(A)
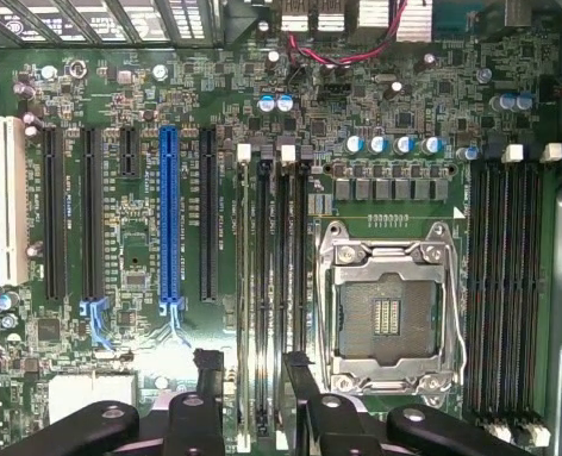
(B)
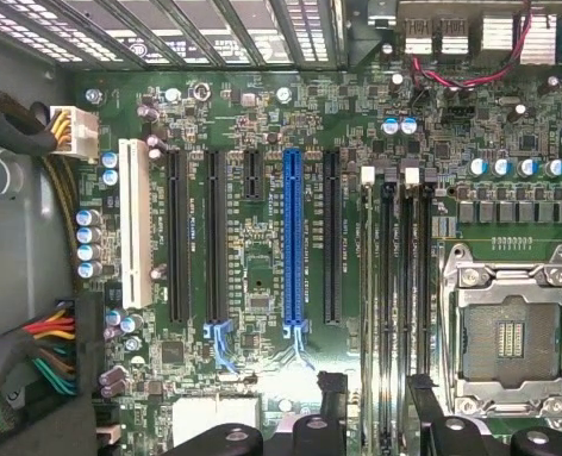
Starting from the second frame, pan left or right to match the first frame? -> right
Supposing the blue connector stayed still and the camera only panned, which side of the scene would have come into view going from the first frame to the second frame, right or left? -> left
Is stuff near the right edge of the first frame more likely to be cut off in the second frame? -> yes
